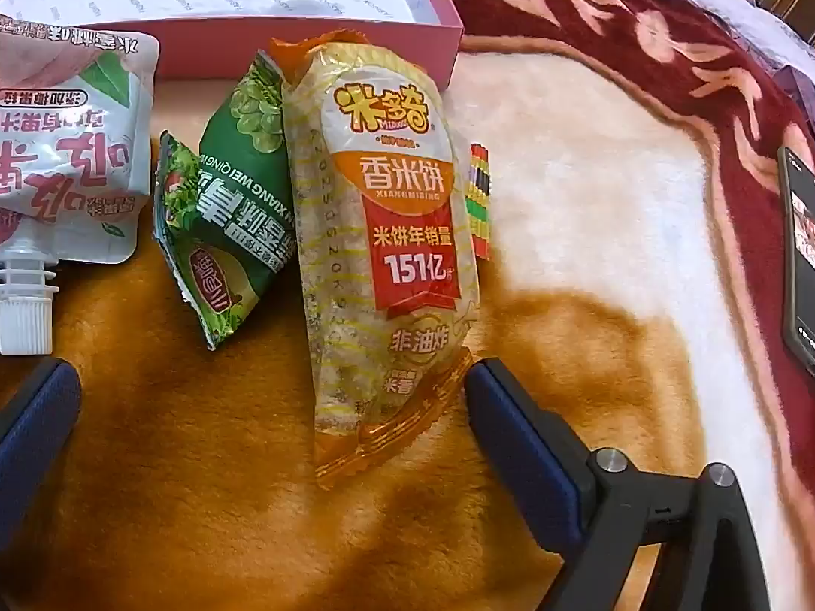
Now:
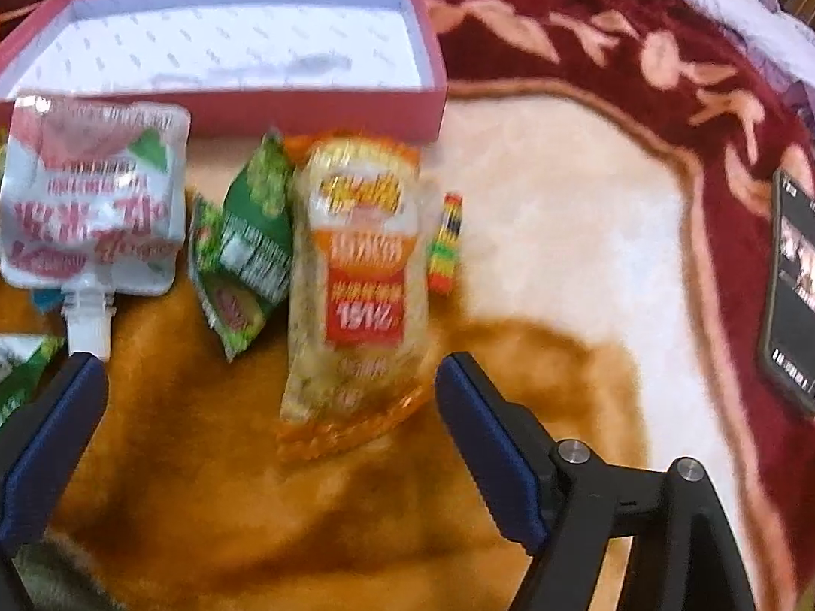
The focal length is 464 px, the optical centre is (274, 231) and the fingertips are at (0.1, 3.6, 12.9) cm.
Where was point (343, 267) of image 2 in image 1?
[382, 201]
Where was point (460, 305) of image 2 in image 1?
[500, 276]
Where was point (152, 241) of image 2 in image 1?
[107, 193]
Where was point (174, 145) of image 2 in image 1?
[138, 74]
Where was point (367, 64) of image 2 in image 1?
[359, 10]
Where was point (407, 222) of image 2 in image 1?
[441, 146]
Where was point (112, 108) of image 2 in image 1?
[61, 29]
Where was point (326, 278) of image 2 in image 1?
[363, 216]
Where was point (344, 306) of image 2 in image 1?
[392, 254]
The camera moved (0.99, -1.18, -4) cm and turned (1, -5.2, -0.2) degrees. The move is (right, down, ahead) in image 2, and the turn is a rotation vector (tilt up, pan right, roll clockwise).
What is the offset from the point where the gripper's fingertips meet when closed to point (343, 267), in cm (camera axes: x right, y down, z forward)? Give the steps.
Match in image 1: (382, 201)
Lens distortion: small
Corrected for the turn = (382, 201) rotated by (-1, 5.2, 0.2) degrees = (427, 209)
Shift in x = 427 - 343 = 84 px
Pixels from centre = 427 - 274 = 153 px
Depth = (focal length * move right - pixels from centre * move ahead) / shift = (464 * 0.99 - 153 * (-4)) / 84 = (459.36 - (-612)) / 84 = 1071.36 / 84 = 12.8 cm
Right of the camera = (x - centre x) * depth / focal length = (343 - 274) * 12.8 / 464 = 1.9 cm
Down from the camera = (y - centre y) * depth / focal length = (267 - 231) * 12.8 / 464 = 1.0 cm
From the fingertips = (right, down, depth) - fingertips = (1.9, 1.0, 12.8) - (0.1, 3.6, 12.9) = (1.8, -2.6, -0.1) cm
Between the fingers? no
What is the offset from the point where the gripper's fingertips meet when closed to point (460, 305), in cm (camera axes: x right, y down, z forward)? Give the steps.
Match in image 1: (500, 276)
Lens distortion: noticeable, but triangulation still works here
Corrected for the turn = (500, 276) rotated by (-1, 5.2, 0.2) degrees = (555, 288)
Shift in x = 555 - 460 = 95 px
Pixels from centre = 555 - 274 = 281 px
Depth = (focal length * move right - pixels from centre * move ahead) / shift = (464 * 0.99 - 281 * (-4)) / 95 = (459.36 - (-1124)) / 95 = 1583.36 / 95 = 16.7 cm
Right of the camera: about 7.1 cm
Down from the camera: about 2.9 cm
From the fingertips = (right, down, depth) - fingertips = (7.1, 2.9, 16.7) - (0.1, 3.6, 12.9) = (7.0, -0.7, 3.8) cm
Between the fingers? no
